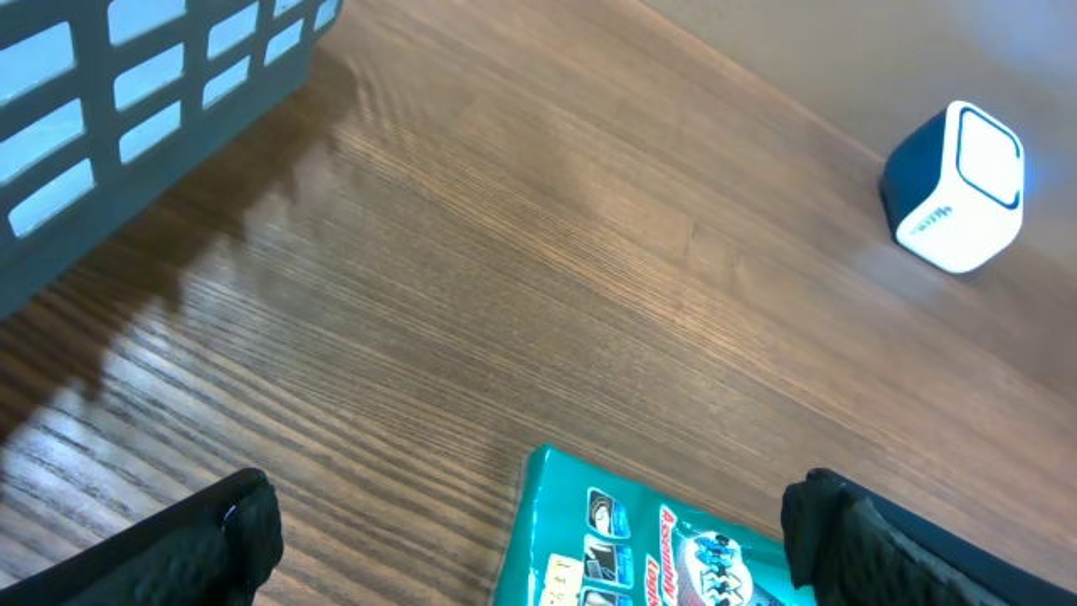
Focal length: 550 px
Input: Locate the scanner in 3D relative to the camera. Output x, y, z in cm, where the axes are x right, y up, z backward.
Output: 33.8, 9.4, -43.7
Input: Measured from the camera, what are the coordinates of the green packet along x right, y up, z backward? Please use cm.
Output: 4.4, -9.0, -20.3
